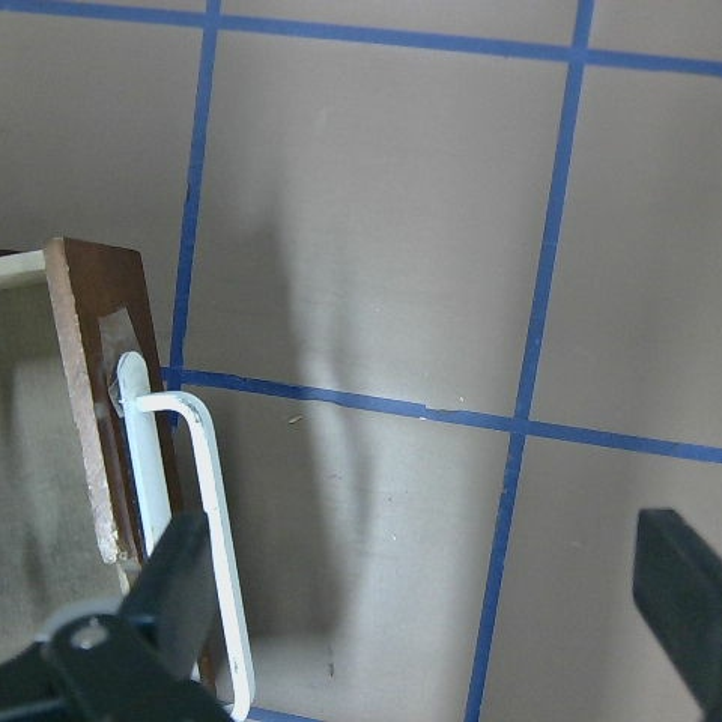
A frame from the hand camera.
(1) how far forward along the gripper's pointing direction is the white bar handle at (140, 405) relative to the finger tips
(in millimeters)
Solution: 158 millimeters
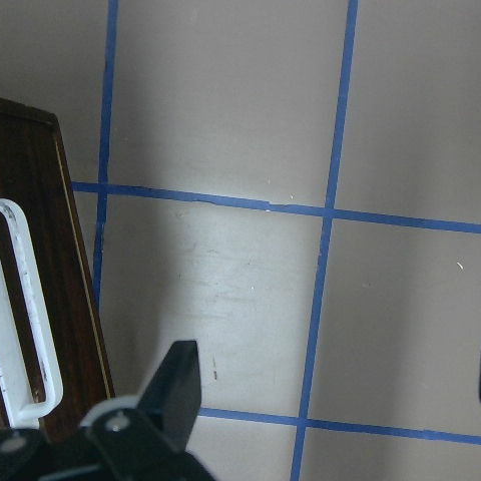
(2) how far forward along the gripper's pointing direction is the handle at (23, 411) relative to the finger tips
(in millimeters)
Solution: 155 millimeters
